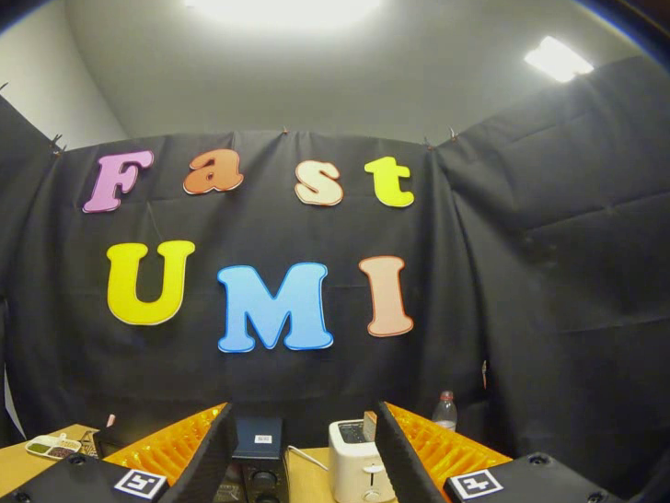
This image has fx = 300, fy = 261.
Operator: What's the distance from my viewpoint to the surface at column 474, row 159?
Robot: 95.0 centimeters
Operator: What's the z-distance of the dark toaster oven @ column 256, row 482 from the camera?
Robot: 29.1 centimeters
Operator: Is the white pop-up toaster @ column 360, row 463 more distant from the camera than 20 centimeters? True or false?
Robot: true
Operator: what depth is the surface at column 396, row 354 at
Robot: 86.0 centimeters
